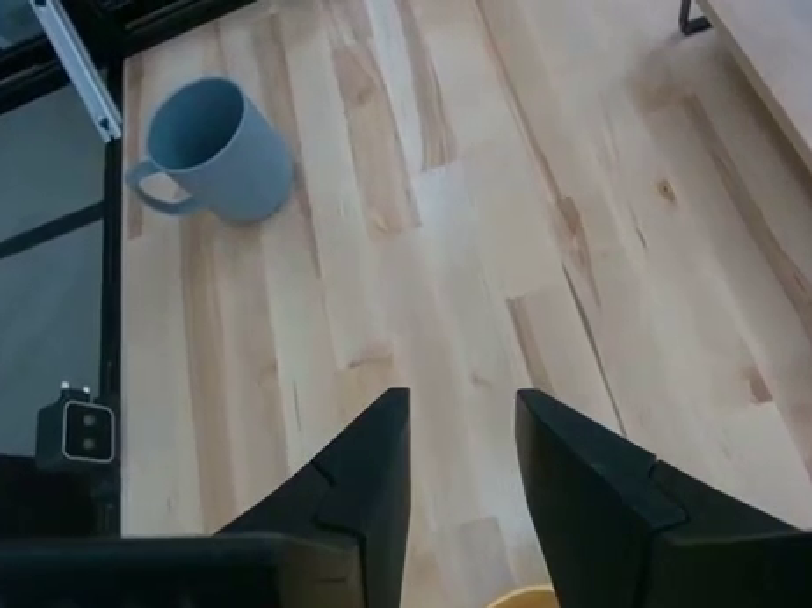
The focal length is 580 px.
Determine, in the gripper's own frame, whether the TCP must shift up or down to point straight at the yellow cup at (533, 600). down
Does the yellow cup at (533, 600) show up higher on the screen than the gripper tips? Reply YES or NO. NO
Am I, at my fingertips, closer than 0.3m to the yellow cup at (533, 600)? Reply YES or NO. YES
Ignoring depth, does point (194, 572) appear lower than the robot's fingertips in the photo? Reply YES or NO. YES
